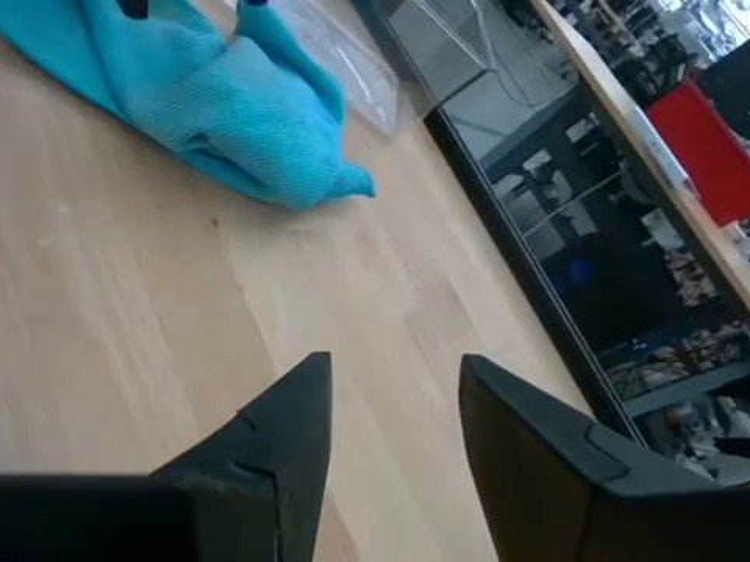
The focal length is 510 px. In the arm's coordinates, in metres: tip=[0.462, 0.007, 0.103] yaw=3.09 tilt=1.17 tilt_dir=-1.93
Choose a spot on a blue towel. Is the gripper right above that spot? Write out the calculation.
Blue towel: pixel (235, 102)
Going straight down, the gripper lands at: (190, 504)
Gap right in the image: about -0.035 m, ignoring height (the point only appears right of the landing spot because of the viewpoint)
Gap up in the image: about 0.162 m
Image right, in the arm's axes = (cos(yaw), sin(yaw)) = (cos(3.09), sin(3.09)) = (-0.999, 0.052)
Image up, in the arm's axes = (-sin(yaw), cos(yaw)) = (-0.052, -0.999)
Move = gap right * image right + gap up * image up = -0.035 * (-0.999, 0.052) + 0.162 * (-0.052, -0.999) = (0.027, -0.164) m
New position = tip + move = (0.462, 0.007) + (0.027, -0.164) = (0.489, -0.157) m
Length of the move = sqrt(0.027^2 + (-0.164)^2) = 0.166 m
Lined up (within 0.02 m)? 0.166 >= 0.02, so no
